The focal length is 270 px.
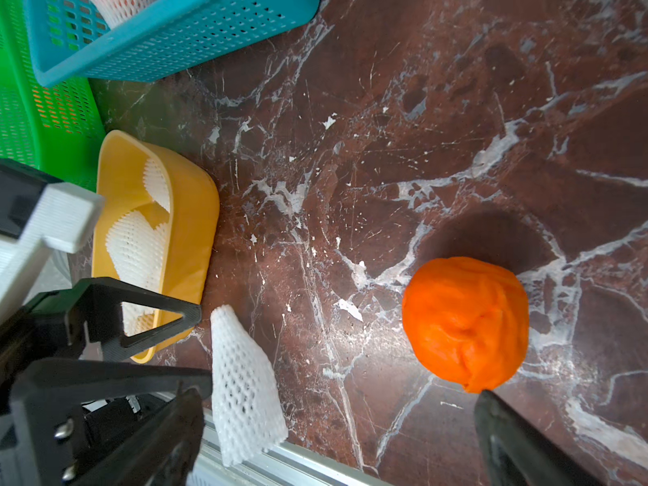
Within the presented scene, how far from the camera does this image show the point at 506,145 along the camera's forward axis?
17.4 centimetres

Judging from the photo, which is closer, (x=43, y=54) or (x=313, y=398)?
(x=313, y=398)

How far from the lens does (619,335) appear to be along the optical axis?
6.03 inches

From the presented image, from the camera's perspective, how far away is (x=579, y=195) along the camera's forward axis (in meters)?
0.157

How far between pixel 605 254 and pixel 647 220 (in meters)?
0.025

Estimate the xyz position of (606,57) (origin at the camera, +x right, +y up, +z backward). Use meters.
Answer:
(0.157, 0.096, -0.145)

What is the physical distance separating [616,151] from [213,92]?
355 millimetres

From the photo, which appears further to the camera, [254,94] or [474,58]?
[254,94]

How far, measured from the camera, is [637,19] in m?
0.138

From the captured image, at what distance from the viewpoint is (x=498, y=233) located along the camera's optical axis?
18.1 centimetres

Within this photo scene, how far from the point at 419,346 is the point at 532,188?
0.388ft

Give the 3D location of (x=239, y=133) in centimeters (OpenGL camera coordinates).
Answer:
(-9.2, 11.2, -30.5)

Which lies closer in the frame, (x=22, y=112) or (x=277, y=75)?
(x=277, y=75)

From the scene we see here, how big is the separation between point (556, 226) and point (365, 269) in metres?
0.135

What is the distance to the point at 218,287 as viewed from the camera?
13.79 inches

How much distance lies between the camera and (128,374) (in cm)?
14.2

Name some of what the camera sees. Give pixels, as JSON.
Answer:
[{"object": "empty foam net", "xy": [243, 386]}]

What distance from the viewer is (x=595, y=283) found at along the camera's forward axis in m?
0.157
